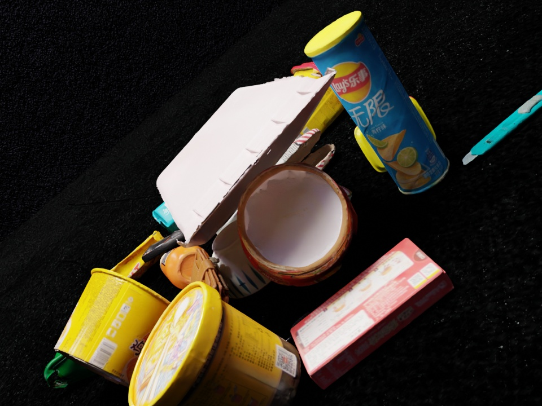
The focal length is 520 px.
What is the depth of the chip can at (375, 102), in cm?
59.0
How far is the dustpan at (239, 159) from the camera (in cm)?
61.0
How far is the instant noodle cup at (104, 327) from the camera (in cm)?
67.6
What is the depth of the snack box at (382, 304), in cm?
49.2
